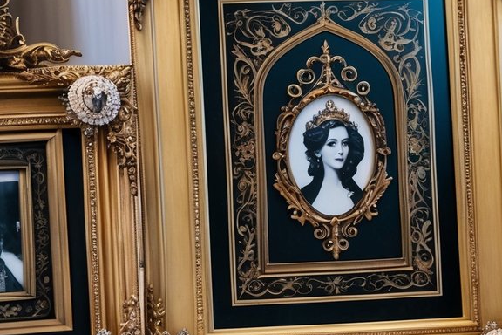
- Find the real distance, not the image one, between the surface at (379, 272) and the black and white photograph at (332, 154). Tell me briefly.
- ~0.3 ft
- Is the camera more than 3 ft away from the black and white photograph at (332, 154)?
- yep
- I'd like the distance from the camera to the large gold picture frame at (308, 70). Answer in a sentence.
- It's about 4.2 ft away.
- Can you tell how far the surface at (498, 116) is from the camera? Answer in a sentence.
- It's 4.2 ft away.
